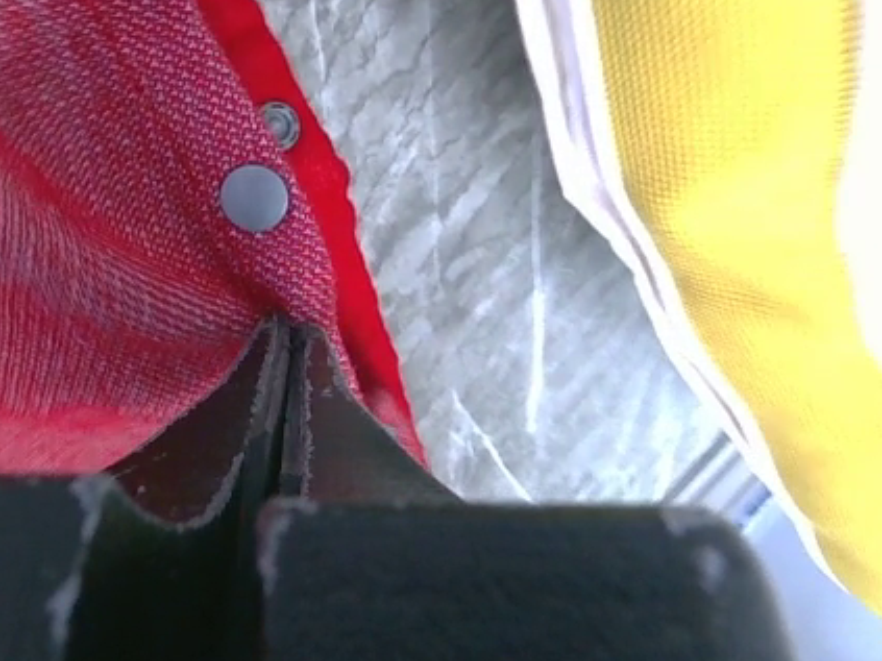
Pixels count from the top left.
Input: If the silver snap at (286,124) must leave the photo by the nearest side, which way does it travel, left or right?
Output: left
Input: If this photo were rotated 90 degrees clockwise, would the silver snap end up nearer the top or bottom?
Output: top
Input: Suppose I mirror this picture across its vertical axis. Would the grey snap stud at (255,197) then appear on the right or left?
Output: right
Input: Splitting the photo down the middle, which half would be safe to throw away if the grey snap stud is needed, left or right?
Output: right
